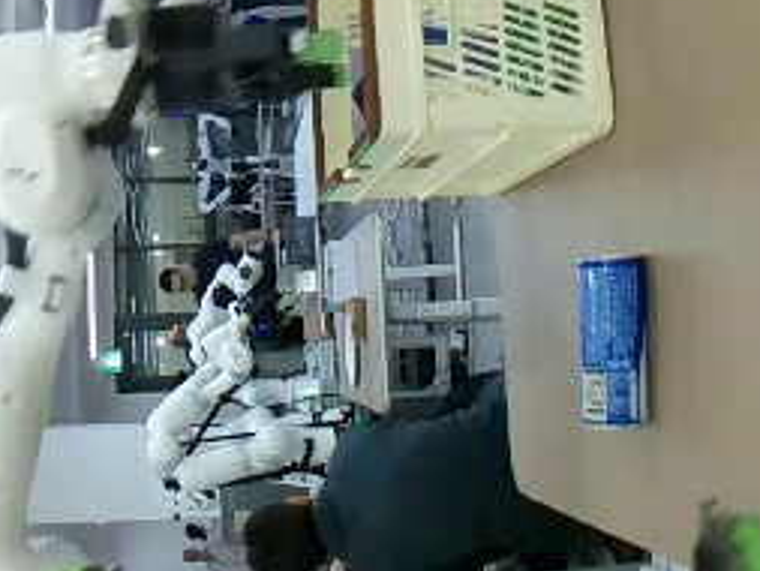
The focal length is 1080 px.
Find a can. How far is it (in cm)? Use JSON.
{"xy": [614, 283], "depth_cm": 81.0}
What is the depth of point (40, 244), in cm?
90.5
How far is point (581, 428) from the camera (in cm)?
99.2
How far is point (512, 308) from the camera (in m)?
1.220
